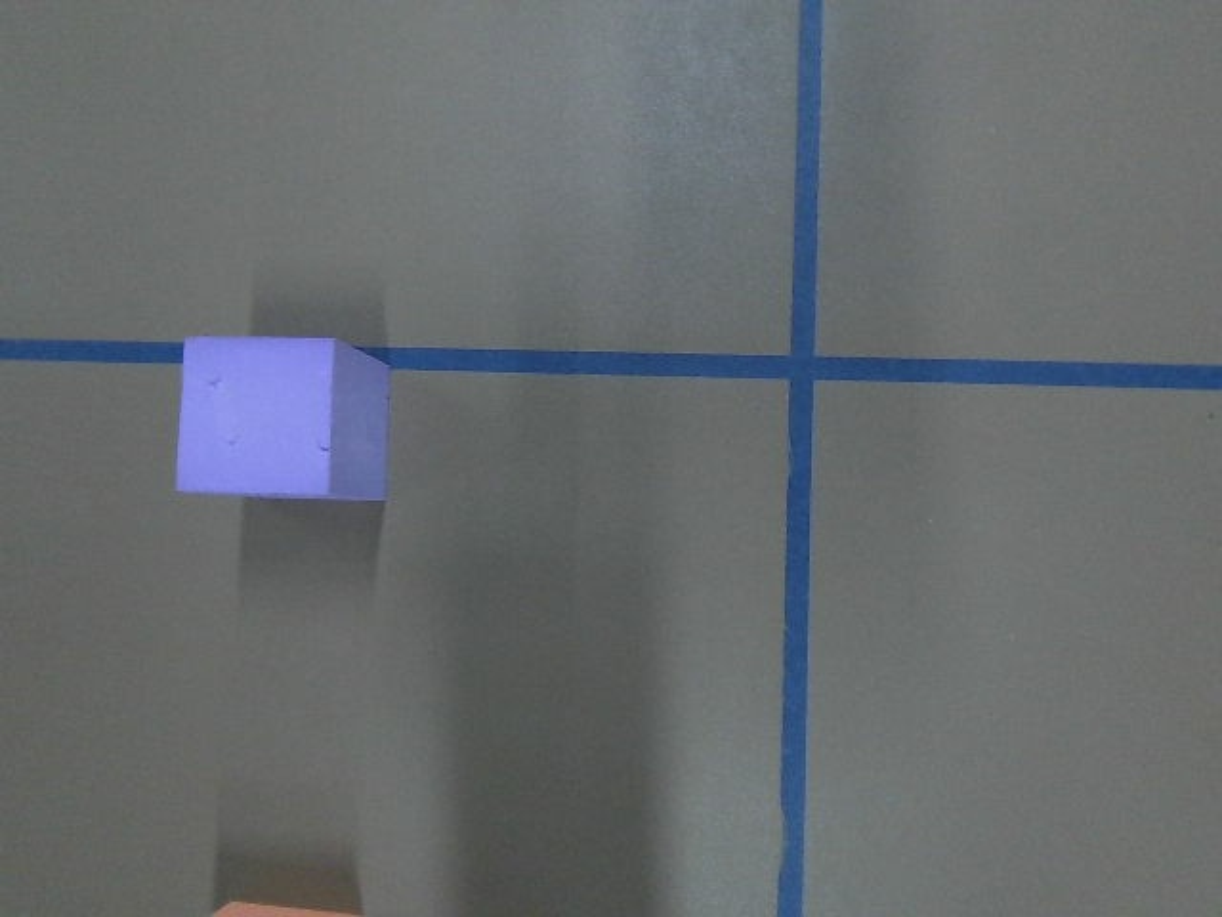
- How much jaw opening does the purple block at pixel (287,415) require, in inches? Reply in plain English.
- The estimated width of the purple block at pixel (287,415) is 3.2 inches.
